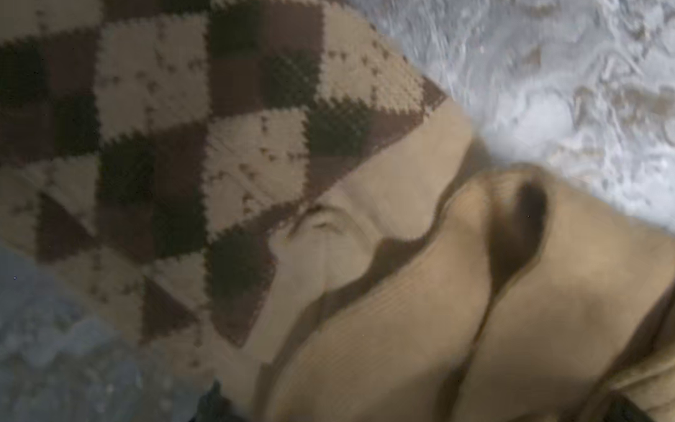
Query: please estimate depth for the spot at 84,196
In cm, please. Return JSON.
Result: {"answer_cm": 9.7}
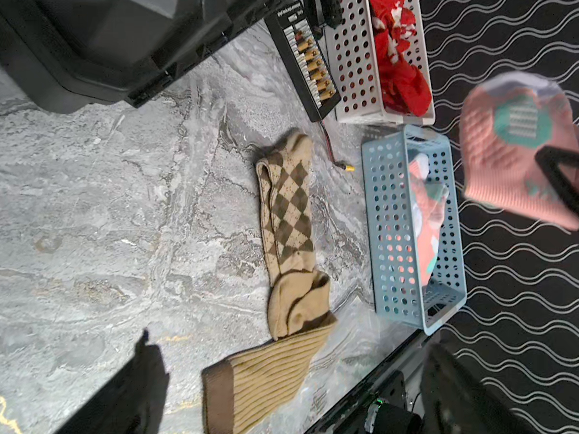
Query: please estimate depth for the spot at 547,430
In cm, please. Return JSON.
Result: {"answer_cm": 59.9}
